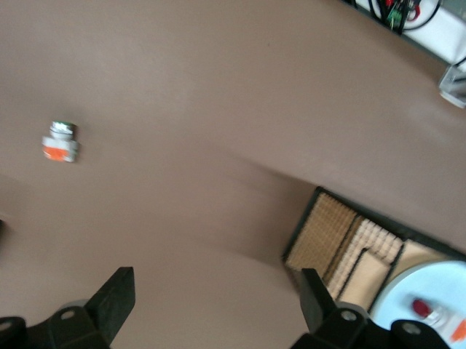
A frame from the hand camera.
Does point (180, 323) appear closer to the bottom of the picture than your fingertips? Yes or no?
Yes
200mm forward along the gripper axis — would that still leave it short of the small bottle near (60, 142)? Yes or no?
Yes
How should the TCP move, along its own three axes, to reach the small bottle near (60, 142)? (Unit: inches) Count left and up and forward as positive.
[+10.7, +3.7, +11.7]
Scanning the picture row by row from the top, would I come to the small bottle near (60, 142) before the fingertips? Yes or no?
Yes
